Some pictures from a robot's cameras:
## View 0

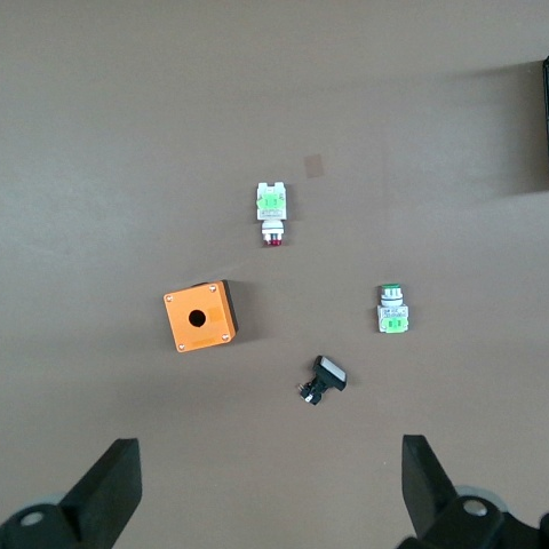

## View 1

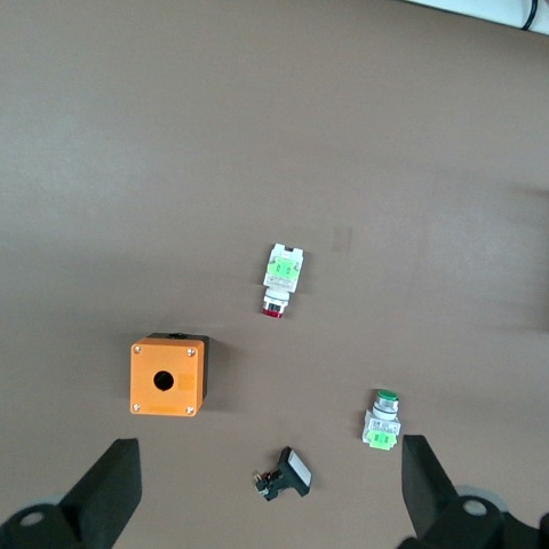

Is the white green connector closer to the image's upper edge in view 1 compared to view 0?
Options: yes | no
no
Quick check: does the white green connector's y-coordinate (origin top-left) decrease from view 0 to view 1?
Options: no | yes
no
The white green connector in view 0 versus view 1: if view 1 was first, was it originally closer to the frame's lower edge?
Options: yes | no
yes
